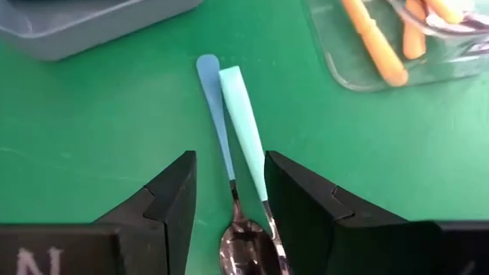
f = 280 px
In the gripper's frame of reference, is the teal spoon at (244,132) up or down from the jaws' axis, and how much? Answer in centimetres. In the gripper's own frame, the vertical correction needed to align with the teal spoon at (244,132) is 3.5 centimetres down.
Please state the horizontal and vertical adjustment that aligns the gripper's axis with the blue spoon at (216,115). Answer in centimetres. Move the gripper 0.5 centimetres left and 2.7 centimetres down.
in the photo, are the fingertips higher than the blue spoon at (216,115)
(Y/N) N.
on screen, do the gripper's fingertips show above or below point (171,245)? The gripper's fingertips appear above point (171,245) in the photo.
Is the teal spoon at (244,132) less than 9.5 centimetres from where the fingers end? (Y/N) N.
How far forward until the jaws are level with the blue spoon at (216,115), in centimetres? 12.9 centimetres ahead.
